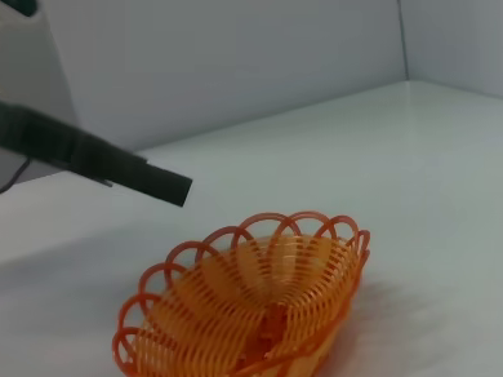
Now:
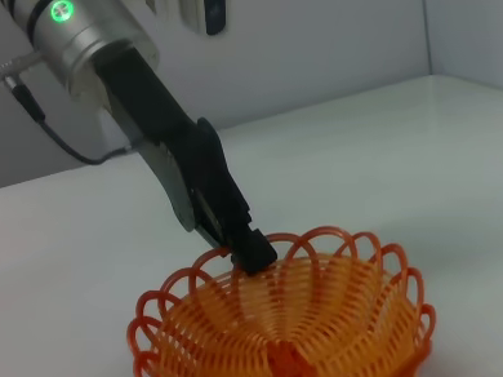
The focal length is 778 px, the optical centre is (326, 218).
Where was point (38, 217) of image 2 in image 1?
[20, 219]
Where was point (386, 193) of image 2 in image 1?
[368, 189]
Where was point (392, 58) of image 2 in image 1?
[369, 64]
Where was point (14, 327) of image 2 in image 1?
[3, 322]
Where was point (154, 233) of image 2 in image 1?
[139, 231]
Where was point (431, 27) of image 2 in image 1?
[407, 33]
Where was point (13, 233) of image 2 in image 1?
out of view
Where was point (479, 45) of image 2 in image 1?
[454, 50]
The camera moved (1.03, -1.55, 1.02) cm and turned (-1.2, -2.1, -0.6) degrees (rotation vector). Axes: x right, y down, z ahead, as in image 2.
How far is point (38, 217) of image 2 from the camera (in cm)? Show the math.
In image 1: (20, 219)
Lens distortion: small
With the camera's turn undone = (20, 219) rotated by (1.2, 2.1, 0.6) degrees = (52, 200)
Parallax in y = 200 - 217 = -17 px
Pixels from centre = 200 - 218 = -18 px
Depth = (focal length * move down - pixels from centre * move ahead) / parallax = (778 * (-1.55) - (-18) * 1.02) / (-17) = (-1205.9 - (-18.36)) / (-17) = -1187.54 / (-17) = 69.9 cm
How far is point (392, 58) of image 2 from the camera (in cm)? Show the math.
In image 1: (369, 64)
Lens distortion: small
With the camera's turn undone = (369, 64) rotated by (1.2, 2.1, 0.6) degrees = (400, 47)
Parallax in y = 47 - 58 = -11 px
Pixels from centre = 47 - 218 = -171 px
Depth = (focal length * move down - pixels from centre * move ahead) / parallax = (778 * (-1.55) - (-171) * 1.02) / (-11) = (-1205.9 - (-174.42)) / (-11) = -1031.48 / (-11) = 93.8 cm
